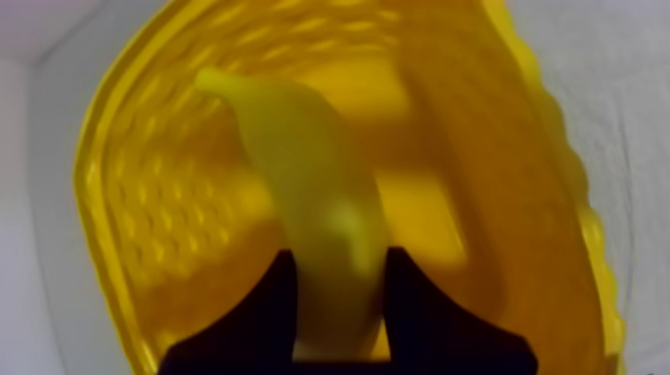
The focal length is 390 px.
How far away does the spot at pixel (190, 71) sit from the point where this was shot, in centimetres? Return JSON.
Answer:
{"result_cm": 17.6}
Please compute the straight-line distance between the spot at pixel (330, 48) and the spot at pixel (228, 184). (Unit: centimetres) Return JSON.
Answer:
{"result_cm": 10.0}
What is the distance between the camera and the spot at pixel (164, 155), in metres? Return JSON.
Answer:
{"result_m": 0.195}
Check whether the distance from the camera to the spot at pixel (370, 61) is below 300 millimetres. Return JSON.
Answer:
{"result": true}
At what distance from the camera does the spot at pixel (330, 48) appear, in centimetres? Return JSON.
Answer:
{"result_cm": 20.1}
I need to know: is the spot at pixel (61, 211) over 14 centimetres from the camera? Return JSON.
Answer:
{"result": true}
